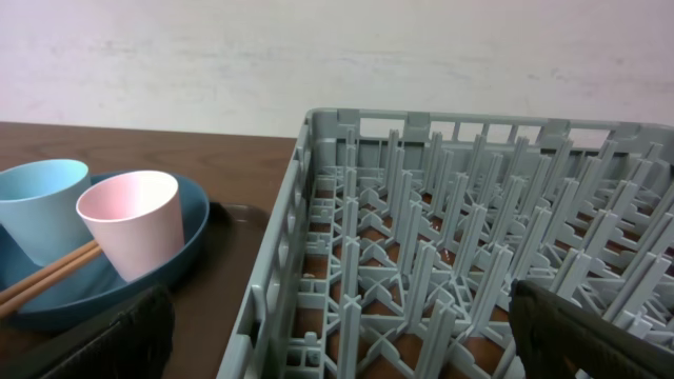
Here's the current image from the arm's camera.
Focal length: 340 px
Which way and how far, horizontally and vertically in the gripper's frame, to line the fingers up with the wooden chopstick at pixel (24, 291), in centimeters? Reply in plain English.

Aligning the claw with the wooden chopstick at pixel (24, 291) in the tool frame takes 21.8 cm to the left and 9.3 cm down.

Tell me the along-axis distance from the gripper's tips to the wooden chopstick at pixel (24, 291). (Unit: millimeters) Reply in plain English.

Along the tool axis, the wooden chopstick at pixel (24, 291) sits beyond the tool tip by 113 mm.

